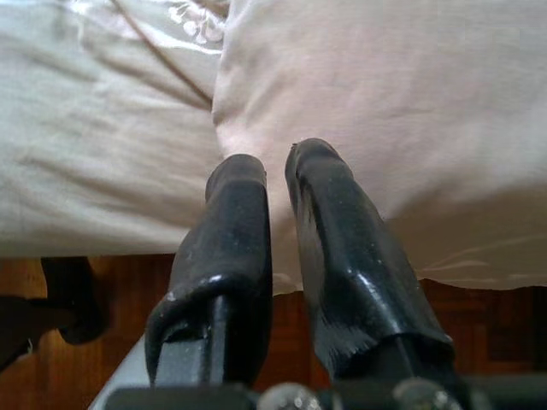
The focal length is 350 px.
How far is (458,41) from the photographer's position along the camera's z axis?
5.44 inches

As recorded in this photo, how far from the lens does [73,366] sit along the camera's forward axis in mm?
743

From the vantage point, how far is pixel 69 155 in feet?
0.808

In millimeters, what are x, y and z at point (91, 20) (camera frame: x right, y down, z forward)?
(-130, -133, 245)

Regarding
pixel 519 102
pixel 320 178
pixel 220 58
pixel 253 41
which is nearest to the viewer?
pixel 320 178

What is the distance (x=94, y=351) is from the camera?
29.42 inches

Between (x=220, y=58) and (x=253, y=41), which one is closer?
(x=253, y=41)

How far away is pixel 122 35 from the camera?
0.799 ft

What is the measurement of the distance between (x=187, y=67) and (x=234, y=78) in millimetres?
56

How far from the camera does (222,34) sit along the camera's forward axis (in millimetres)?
231

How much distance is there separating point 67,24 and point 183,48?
0.090m

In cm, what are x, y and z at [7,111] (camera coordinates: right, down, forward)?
(-19.0, -6.6, 24.4)

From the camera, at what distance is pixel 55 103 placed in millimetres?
244

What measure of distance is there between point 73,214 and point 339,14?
23.3cm

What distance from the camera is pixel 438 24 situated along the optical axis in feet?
0.456

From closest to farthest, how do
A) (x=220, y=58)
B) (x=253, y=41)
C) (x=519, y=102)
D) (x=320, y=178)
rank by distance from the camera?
(x=320, y=178)
(x=519, y=102)
(x=253, y=41)
(x=220, y=58)

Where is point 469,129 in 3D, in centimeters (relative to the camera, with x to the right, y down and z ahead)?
(8.4, -3.1, 14.1)

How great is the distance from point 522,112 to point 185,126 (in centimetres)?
19.7

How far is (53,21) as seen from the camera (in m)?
0.247

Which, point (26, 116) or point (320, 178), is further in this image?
point (26, 116)

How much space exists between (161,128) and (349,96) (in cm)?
14.9

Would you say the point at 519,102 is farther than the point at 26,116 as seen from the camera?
No

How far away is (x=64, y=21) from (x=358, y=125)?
235mm
